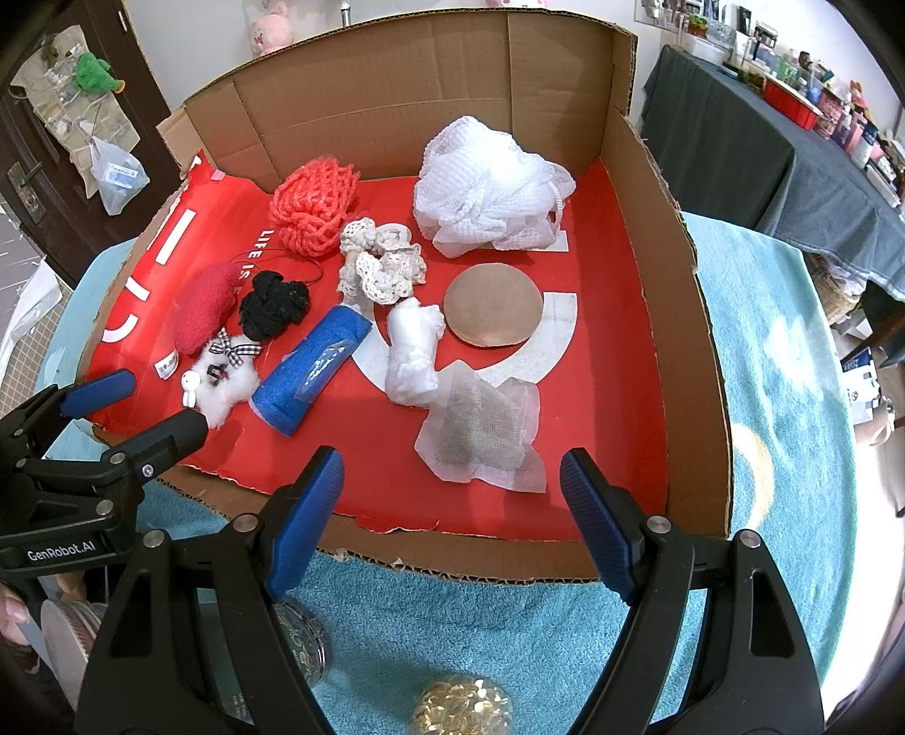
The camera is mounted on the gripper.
[INFO] the white wad major axis length: 5.1 cm
[INFO] depth of the coral yarn ball: 19.2 cm
[INFO] Euclidean distance the blue roll @ (314,368) to the red fuzzy pouch @ (204,308): 10.2 cm
[INFO] the red fuzzy pouch depth value: 18.7 cm
[INFO] the round tin depth value: 10.7 cm
